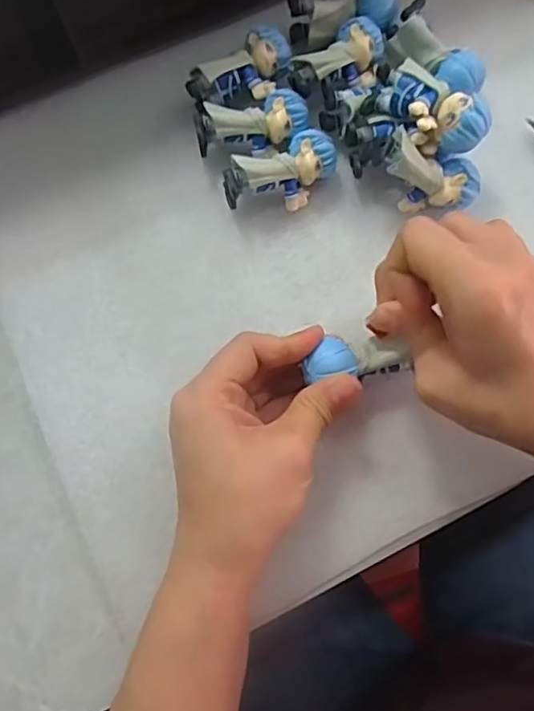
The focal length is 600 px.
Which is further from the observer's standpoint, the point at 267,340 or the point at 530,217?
the point at 530,217

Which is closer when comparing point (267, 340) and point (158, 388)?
point (267, 340)

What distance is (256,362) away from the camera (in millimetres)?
264

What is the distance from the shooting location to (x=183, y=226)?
1.097ft

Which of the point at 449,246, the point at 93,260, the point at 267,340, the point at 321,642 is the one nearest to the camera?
the point at 449,246

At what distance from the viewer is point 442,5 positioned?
364mm

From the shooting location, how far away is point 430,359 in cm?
25.4

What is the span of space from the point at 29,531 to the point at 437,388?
0.209 m

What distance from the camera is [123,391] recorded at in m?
0.308

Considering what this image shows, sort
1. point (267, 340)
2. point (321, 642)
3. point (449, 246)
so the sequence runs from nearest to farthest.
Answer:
1. point (449, 246)
2. point (267, 340)
3. point (321, 642)

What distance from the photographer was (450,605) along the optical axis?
49.1 centimetres

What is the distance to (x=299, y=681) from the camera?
44.7cm

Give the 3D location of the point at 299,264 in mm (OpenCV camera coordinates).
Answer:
(18, -50, 327)

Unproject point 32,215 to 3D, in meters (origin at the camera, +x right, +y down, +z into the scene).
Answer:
(-0.132, -0.079, 0.338)

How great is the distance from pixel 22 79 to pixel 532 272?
0.973 ft

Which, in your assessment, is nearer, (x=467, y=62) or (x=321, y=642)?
(x=467, y=62)

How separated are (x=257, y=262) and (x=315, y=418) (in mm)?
106

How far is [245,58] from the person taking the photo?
1.073 ft

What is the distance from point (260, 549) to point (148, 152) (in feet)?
0.762

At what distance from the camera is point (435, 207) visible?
321 mm

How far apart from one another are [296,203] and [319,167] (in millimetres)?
23

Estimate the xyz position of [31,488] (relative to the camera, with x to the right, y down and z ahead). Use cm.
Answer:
(-11.9, 6.7, 30.4)

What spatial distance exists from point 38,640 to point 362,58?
34.7 cm
